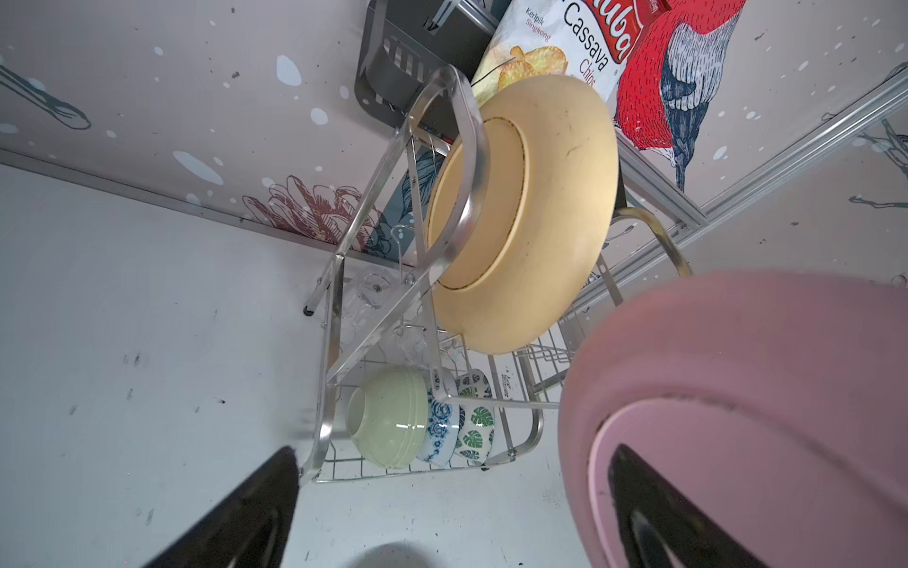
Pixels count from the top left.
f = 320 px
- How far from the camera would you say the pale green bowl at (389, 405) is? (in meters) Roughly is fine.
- In this image, the depth of the pale green bowl at (389, 405) is roughly 0.36 meters.
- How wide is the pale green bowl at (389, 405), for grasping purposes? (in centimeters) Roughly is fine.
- Width-wise, the pale green bowl at (389, 405) comes in at 9 centimeters.
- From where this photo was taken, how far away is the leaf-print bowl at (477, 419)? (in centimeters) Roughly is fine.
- Relative to the camera, the leaf-print bowl at (477, 419) sits at a depth of 41 centimeters.
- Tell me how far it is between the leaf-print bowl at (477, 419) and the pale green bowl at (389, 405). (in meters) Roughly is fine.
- As the crow flies, the leaf-print bowl at (477, 419) to the pale green bowl at (389, 405) is 0.12 meters.
